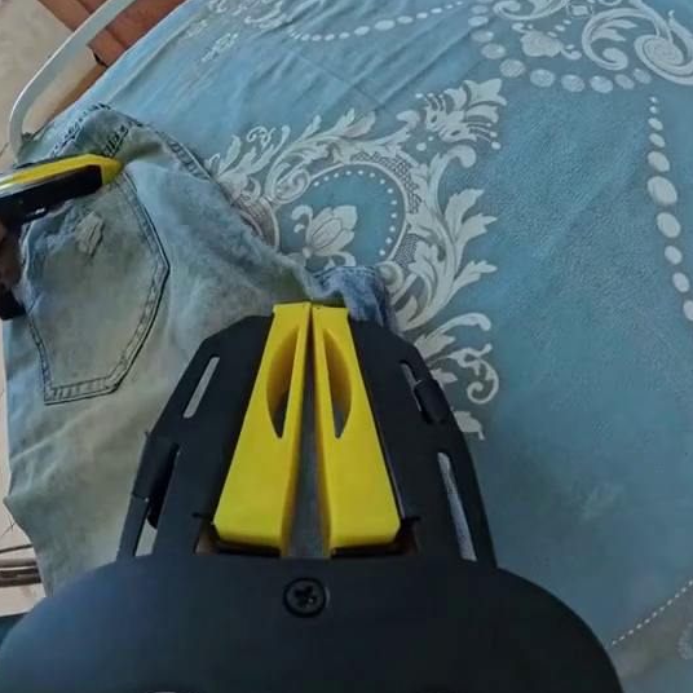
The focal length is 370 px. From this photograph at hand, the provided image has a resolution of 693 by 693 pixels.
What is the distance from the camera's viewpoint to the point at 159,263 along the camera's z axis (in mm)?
254

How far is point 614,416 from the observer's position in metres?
0.16

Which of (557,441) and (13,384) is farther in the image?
(13,384)

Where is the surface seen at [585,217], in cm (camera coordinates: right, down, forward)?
(14.8, -7.4, 18.9)

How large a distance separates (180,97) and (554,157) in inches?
16.36

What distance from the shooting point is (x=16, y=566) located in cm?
87.1

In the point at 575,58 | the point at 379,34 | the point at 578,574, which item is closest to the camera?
the point at 578,574

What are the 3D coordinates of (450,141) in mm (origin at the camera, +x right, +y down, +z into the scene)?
(77, -142, 228)

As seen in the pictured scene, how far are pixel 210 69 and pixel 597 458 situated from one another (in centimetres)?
53.4

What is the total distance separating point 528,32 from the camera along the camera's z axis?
8.86 inches

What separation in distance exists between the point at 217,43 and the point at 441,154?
38.8cm

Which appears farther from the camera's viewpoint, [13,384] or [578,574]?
[13,384]

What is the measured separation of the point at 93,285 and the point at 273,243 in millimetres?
180

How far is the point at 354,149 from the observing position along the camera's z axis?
251 millimetres

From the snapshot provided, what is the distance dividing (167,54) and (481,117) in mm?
501

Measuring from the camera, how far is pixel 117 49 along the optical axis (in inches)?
48.74

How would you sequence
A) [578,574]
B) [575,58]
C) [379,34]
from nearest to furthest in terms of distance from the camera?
[578,574] → [575,58] → [379,34]

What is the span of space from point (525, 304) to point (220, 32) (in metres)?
0.53

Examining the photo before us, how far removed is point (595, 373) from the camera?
17.3 centimetres

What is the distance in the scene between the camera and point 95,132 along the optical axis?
29.7 centimetres

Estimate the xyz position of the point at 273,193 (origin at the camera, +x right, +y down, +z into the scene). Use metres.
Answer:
(-0.056, -0.120, 0.265)

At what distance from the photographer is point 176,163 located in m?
0.28

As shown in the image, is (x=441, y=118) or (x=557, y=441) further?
(x=441, y=118)
